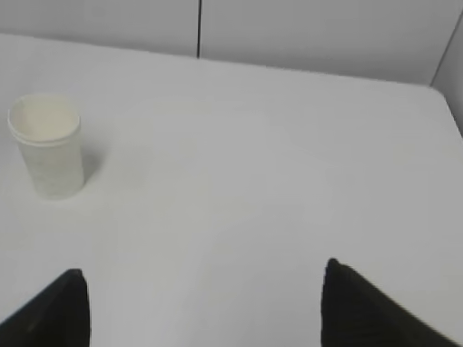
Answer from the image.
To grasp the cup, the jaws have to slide left.
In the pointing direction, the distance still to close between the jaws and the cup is 36.8 centimeters.
